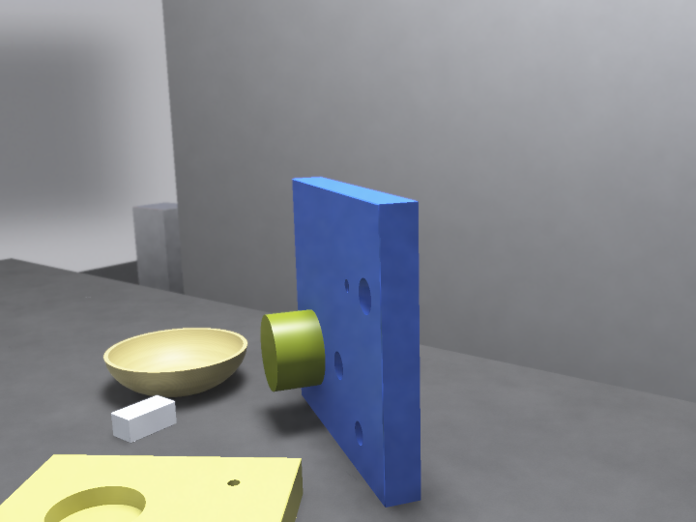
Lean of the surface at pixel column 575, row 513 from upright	90°
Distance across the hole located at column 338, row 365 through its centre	0.7in
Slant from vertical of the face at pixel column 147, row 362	47°
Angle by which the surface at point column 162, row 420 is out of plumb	0°
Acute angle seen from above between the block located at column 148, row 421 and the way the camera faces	39°
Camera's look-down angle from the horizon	11°
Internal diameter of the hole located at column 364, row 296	0.7in
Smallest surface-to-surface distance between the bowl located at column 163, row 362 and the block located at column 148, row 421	0.4in
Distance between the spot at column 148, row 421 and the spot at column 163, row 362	4.7in
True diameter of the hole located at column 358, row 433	0.5in
